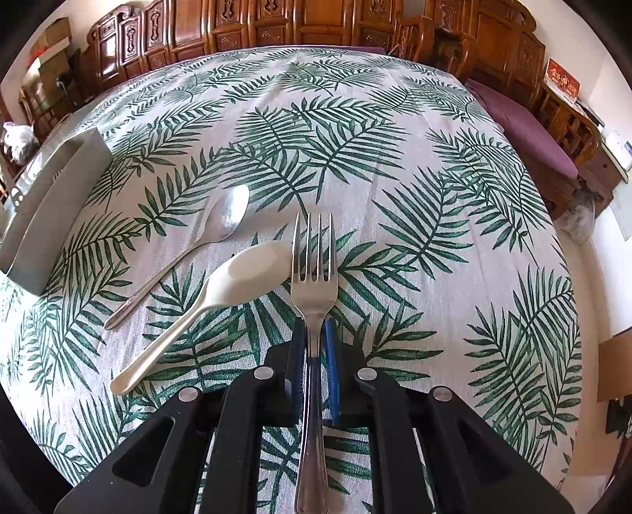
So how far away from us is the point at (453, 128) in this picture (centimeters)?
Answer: I'd say 23.4 cm.
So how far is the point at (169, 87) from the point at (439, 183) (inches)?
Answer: That's roughly 19.5 in.
